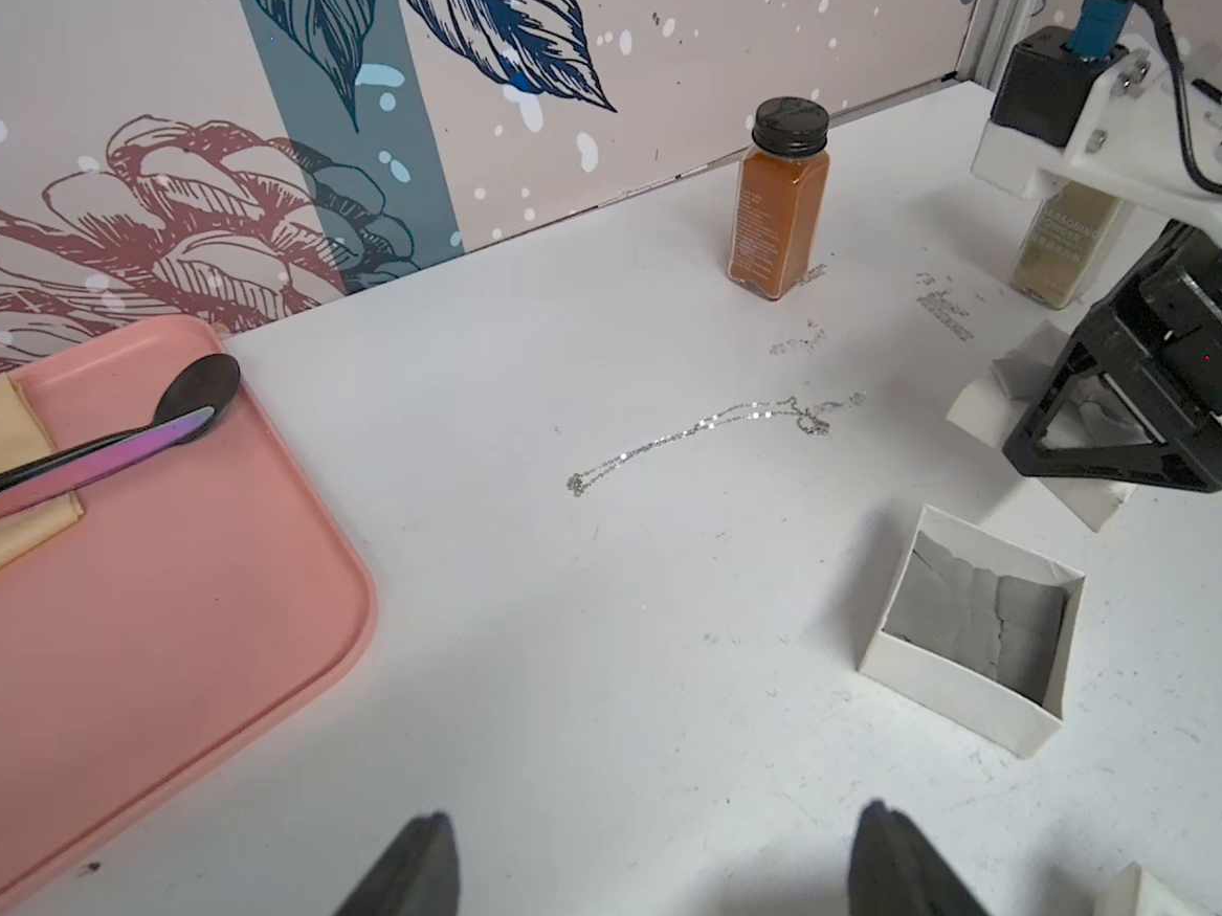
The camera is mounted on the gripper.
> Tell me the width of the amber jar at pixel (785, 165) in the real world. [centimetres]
roughly 4.9 cm
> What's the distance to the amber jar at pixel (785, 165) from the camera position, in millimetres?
roughly 404 mm
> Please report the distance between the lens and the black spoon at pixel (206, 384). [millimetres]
roughly 378 mm
